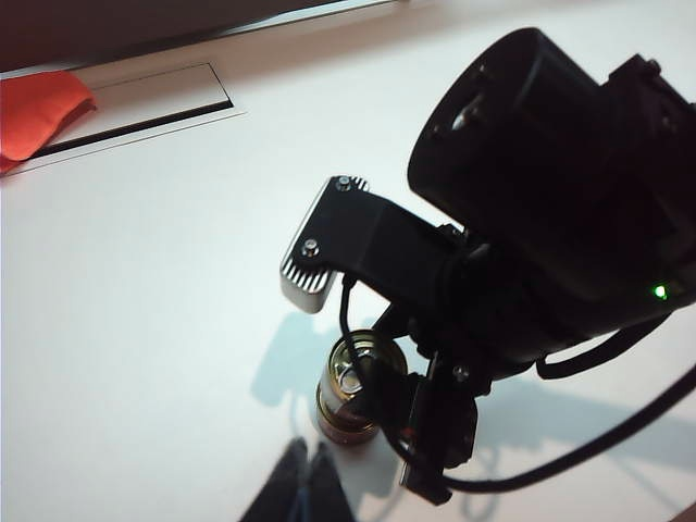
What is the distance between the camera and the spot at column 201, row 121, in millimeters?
Somewhere near 570 millimeters.
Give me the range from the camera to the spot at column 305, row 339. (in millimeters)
It's roughly 424 millimeters from the lens.
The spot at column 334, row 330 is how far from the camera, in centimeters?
Depth: 43.0 centimeters.
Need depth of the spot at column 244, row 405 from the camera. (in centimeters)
Approximately 38.9 centimeters.
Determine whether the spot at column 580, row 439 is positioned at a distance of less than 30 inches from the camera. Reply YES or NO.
YES
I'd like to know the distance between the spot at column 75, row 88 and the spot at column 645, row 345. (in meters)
Somewhere around 0.641 meters.
